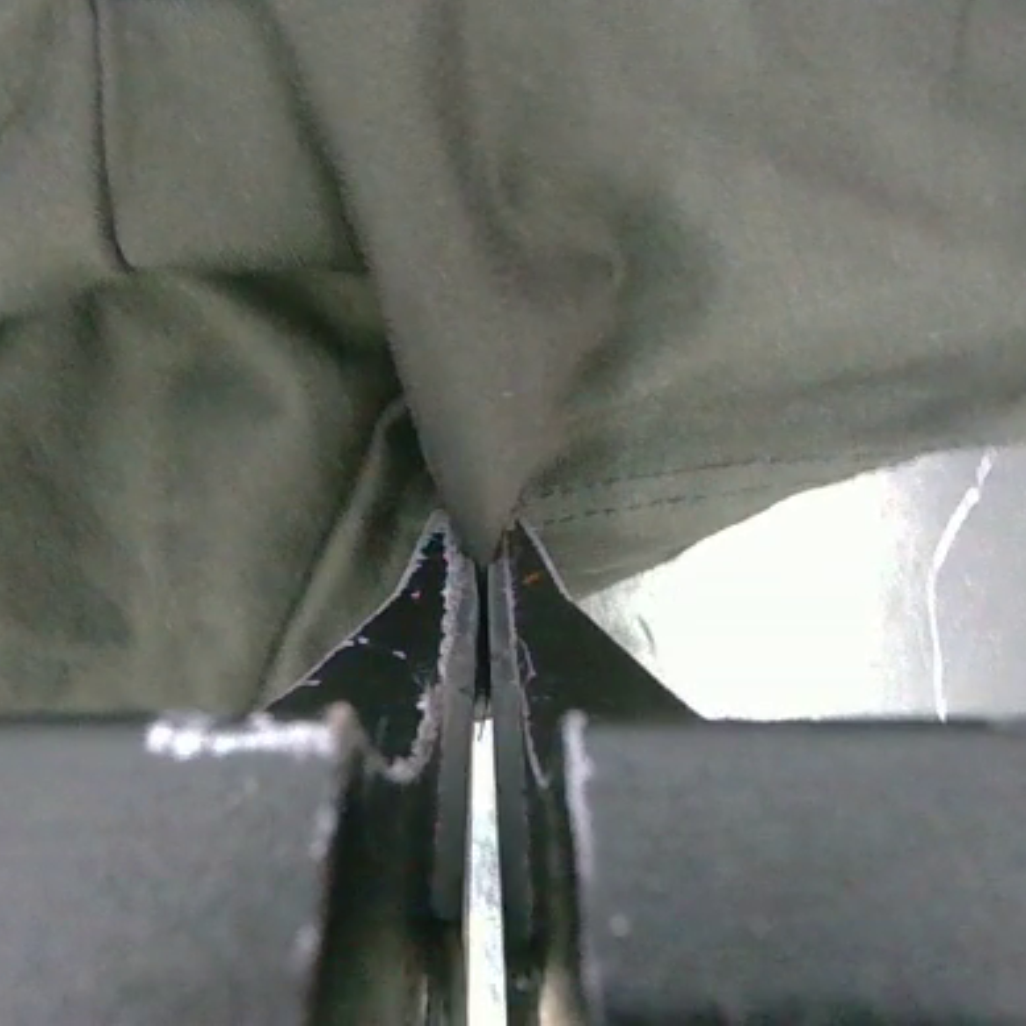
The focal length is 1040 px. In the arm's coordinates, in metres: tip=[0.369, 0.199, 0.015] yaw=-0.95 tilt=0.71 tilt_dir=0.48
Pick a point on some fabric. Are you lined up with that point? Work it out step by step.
Fabric: pixel (196, 170)
Where the gripper would land if lowered vertically: (483, 539)
Error right in the picture ~ -0.037 m
Error up in the picture ~ 0.051 m
Picture right, in the arm's axes = (cos(yaw), sin(yaw)) = (cos(-0.95), sin(-0.95)) = (0.582, -0.813)
Picture up, in the arm's axes = (-sin(yaw), cos(yaw)) = (0.813, 0.582)
Move = error right * picture right + error up * picture up = -0.037 * (0.582, -0.813) + 0.051 * (0.813, 0.582) = (0.020, 0.060) m
Goal = tip + move = (0.369, 0.199) + (0.020, 0.060) = (0.389, 0.259) m
Distance to move = sqrt(0.020**2 + 0.060**2) = 0.063 m
Lined up (within 0.02 m)? 0.063 >= 0.02, so no
